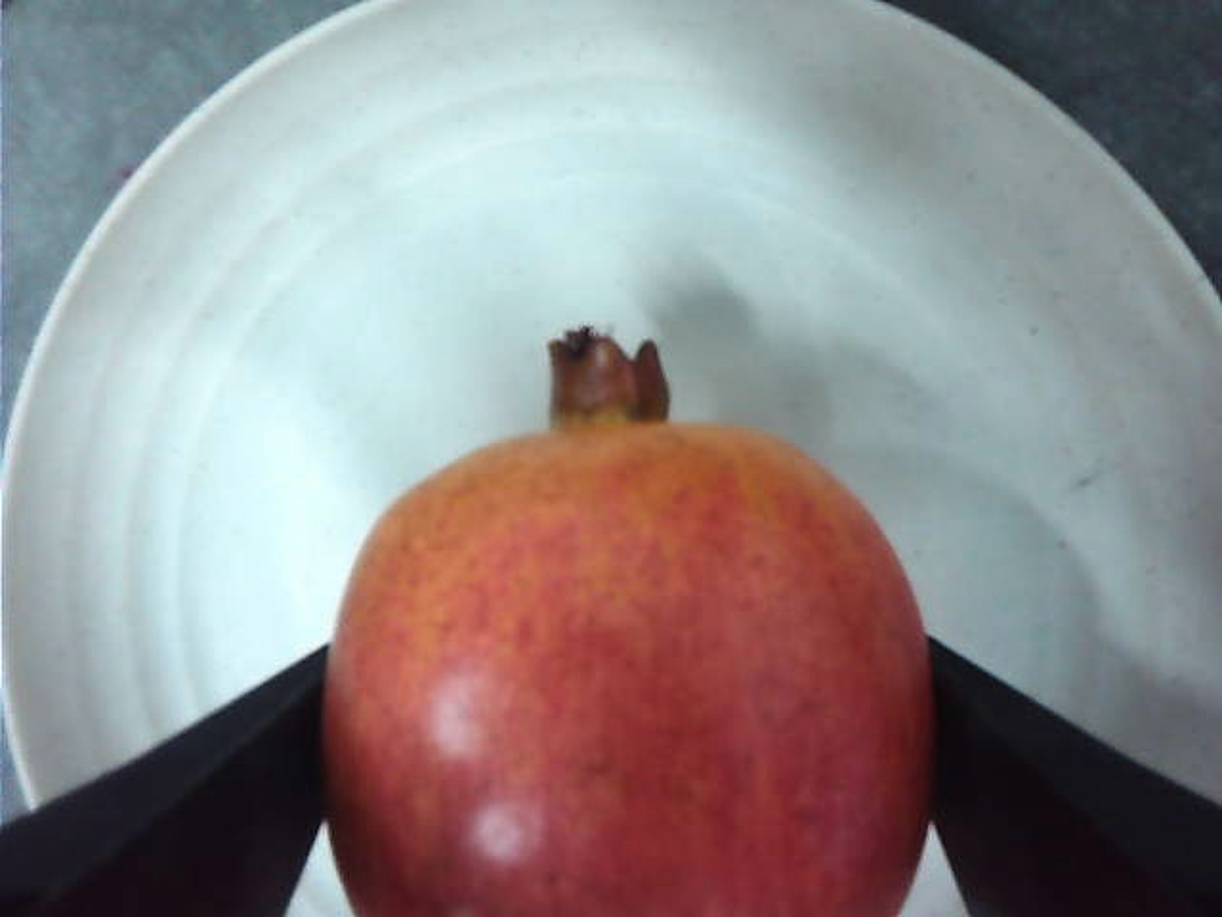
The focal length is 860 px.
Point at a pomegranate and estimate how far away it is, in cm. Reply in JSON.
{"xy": [631, 663], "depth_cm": 8.1}
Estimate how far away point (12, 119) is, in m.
0.160
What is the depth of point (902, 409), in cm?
14.1
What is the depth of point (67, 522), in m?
0.146
